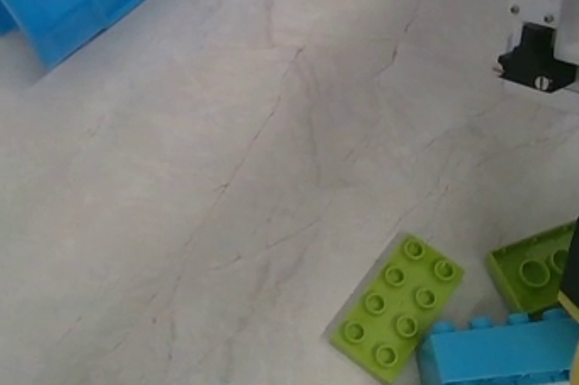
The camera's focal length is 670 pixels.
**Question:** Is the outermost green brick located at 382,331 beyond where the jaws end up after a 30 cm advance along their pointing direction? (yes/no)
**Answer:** no

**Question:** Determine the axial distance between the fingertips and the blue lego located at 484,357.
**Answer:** Approx. 12.5 cm.

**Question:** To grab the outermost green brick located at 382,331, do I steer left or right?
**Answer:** Right, that's it.

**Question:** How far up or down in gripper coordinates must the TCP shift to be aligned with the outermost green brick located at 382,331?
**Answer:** The gripper should go 14.5 cm down.

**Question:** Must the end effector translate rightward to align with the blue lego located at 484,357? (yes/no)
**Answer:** yes

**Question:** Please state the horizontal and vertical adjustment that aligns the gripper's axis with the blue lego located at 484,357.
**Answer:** Shift 9.9 cm right and 13.3 cm down.

